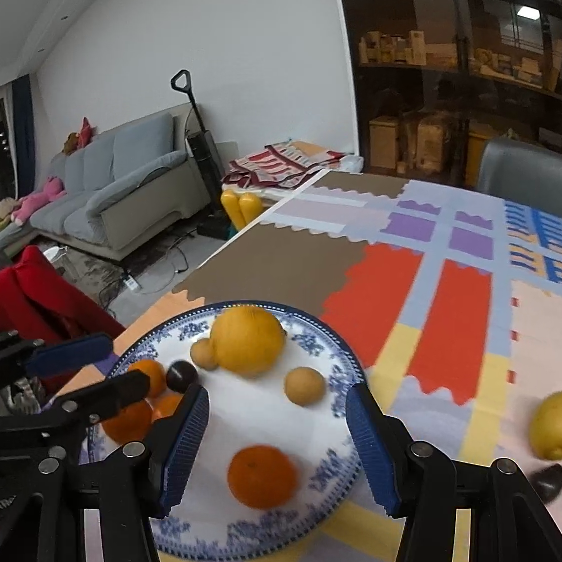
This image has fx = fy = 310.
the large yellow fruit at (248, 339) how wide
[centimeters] I'd put it at 5.2 centimeters.
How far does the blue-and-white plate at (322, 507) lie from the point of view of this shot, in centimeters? It's 14.4 centimeters away.
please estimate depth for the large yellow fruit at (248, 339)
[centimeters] I'd estimate 20.0 centimeters.
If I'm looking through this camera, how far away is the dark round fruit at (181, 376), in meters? I'd estimate 0.214 meters.
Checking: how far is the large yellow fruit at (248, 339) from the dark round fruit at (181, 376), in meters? roughly 0.060 meters
